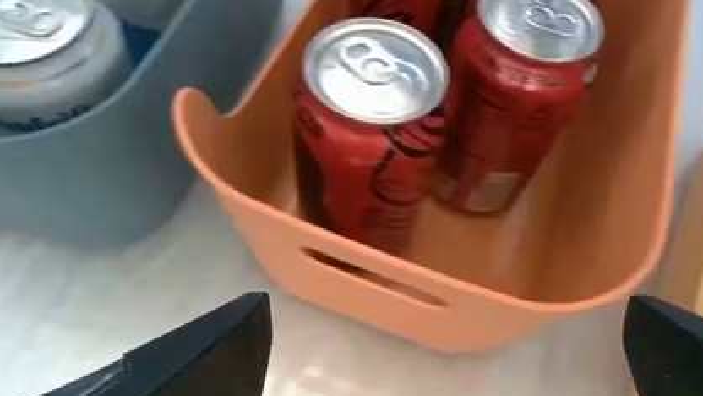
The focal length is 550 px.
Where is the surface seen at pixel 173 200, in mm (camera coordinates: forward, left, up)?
(302, 96, -2)

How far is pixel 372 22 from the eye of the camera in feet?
0.744

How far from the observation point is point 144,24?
0.303 metres

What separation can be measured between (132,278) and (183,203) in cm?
5.1

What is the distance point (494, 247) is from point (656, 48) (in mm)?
133

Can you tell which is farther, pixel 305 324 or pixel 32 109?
pixel 305 324

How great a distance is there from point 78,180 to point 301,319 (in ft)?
0.416

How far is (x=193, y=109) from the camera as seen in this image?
218 mm

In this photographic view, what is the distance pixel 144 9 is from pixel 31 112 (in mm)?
102

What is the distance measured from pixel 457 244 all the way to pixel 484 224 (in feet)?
0.073

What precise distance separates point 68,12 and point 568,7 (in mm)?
209

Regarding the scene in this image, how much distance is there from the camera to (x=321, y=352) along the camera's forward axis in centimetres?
28.2

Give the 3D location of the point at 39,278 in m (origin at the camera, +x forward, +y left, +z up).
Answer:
(0.295, 0.165, -0.043)

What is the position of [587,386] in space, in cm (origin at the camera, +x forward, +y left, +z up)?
(27.9, -12.6, -10.0)

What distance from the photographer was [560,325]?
29.6 centimetres

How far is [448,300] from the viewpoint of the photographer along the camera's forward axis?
194 millimetres

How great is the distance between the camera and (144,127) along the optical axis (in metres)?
0.231

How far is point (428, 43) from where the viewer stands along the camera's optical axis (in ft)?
0.738

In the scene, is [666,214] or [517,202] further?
[517,202]

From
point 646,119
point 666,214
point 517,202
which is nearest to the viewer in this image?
point 666,214

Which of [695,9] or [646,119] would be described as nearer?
[646,119]

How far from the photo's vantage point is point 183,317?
288 millimetres

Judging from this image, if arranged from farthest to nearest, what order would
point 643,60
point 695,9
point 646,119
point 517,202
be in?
point 695,9
point 517,202
point 643,60
point 646,119
